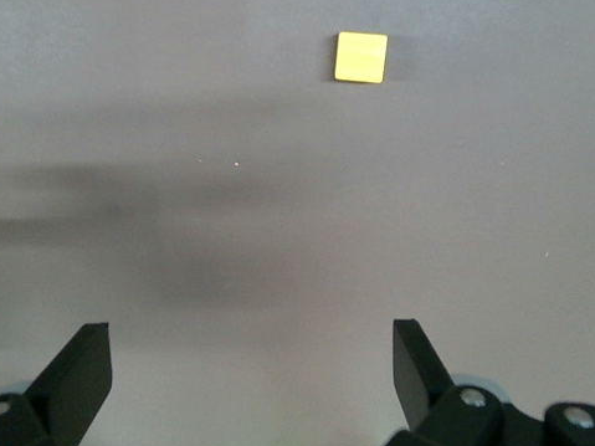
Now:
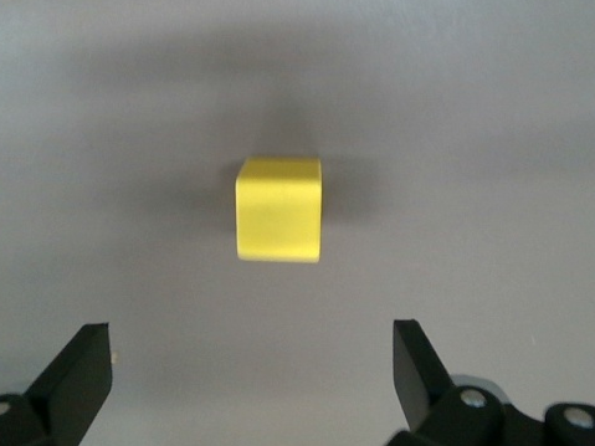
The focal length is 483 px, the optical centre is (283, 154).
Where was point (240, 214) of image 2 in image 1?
[343, 52]
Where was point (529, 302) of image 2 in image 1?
[507, 135]
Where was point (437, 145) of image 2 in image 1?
[455, 30]
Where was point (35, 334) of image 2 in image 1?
[189, 149]
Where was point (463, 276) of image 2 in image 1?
[467, 116]
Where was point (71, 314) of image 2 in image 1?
[216, 135]
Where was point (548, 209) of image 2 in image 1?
[520, 73]
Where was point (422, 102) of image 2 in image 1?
[448, 3]
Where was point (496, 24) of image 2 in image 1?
out of view
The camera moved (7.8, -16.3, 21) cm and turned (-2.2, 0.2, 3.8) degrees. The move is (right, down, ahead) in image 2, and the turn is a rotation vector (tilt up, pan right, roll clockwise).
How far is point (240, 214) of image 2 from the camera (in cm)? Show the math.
Match in image 1: (343, 52)
Lens distortion: small
With the camera's turn undone = (343, 52) rotated by (2.2, -0.2, -3.8) degrees = (334, 29)
Shift in y = 29 - 214 = -185 px
Pixels from centre = 29 - 154 = -125 px
Depth = (focal length * move down - pixels from centre * move ahead) / shift = (483 * (-16.3) - (-125) * 21) / (-185) = (-7872.9 - (-2625)) / (-185) = -5247.9 / (-185) = 28.4 cm
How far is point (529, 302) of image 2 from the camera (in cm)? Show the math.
Match in image 1: (507, 135)
Lens distortion: small
With the camera's turn undone = (507, 135) rotated by (2.2, -0.2, -3.8) degrees = (503, 102)
Shift in y = 102 - 302 = -200 px
Pixels from centre = 102 - 154 = -52 px
Depth = (focal length * move down - pixels from centre * move ahead) / shift = (483 * (-16.3) - (-52) * 21) / (-200) = (-7872.9 - (-1092)) / (-200) = -6780.9 / (-200) = 33.9 cm
